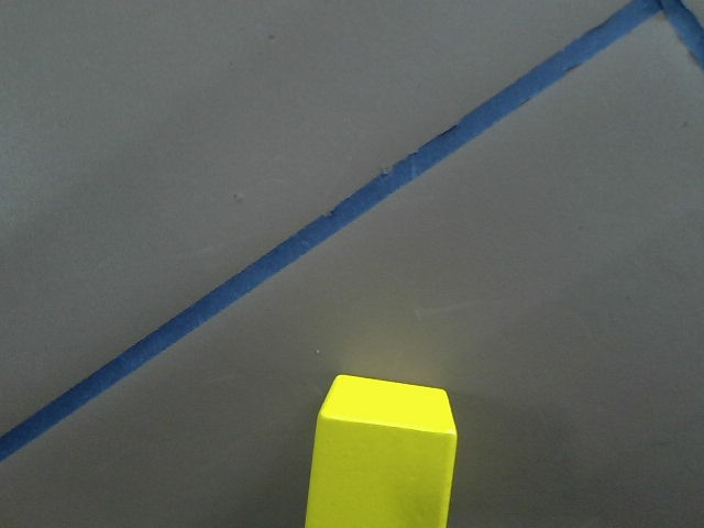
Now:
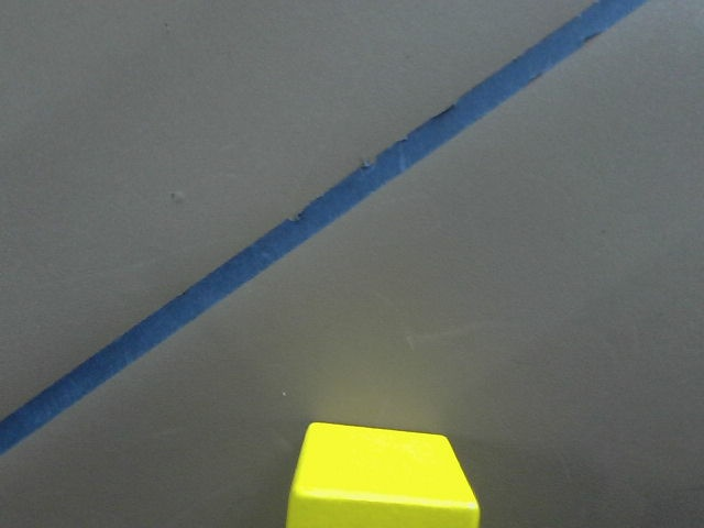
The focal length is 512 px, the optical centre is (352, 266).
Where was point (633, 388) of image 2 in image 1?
[602, 358]
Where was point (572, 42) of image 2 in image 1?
[556, 72]
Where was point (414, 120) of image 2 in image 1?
[424, 137]
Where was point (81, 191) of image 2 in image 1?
[167, 192]
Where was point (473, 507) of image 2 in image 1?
[452, 433]
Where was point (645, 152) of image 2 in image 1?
[617, 162]
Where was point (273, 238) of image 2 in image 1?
[311, 229]
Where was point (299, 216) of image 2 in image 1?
[332, 212]
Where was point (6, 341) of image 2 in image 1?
[110, 305]
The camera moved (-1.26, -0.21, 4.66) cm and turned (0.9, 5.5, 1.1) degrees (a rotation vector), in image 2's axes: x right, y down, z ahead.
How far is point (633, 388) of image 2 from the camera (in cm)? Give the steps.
Match in image 1: (602, 358)
Lens distortion: small
Without the rotation = (602, 358) rotated by (-0.9, -5.5, -1.1) degrees = (546, 358)
Shift in x = 546 − 633 = -87 px
Pixels from centre = 546 − 352 = 194 px
Depth = (focal length × move right − pixels from centre × move ahead) / shift = (512 × (-1.26) − 194 × 4.66) / (-87) = (-645.12 − 904.04) / (-87) = -1549.16 / (-87) = 17.8 cm
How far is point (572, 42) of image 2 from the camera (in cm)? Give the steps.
Match in image 1: (556, 72)
Lens distortion: small
Without the rotation = (556, 72) rotated by (-0.9, -5.5, -1.1) degrees = (497, 84)
Shift in x = 497 − 572 = -75 px
Pixels from centre = 497 − 352 = 145 px
Depth = (focal length × move right − pixels from centre × move ahead) / shift = (512 × (-1.26) − 145 × 4.66) / (-75) = (-645.12 − 675.7) / (-75) = -1320.82 / (-75) = 17.6 cm
